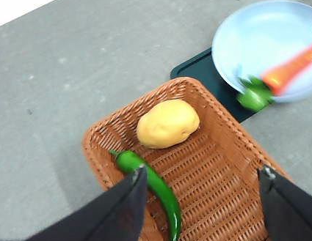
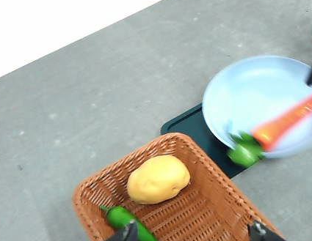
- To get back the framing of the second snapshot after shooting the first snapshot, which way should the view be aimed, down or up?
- up
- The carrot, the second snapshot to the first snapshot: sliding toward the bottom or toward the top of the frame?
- toward the top
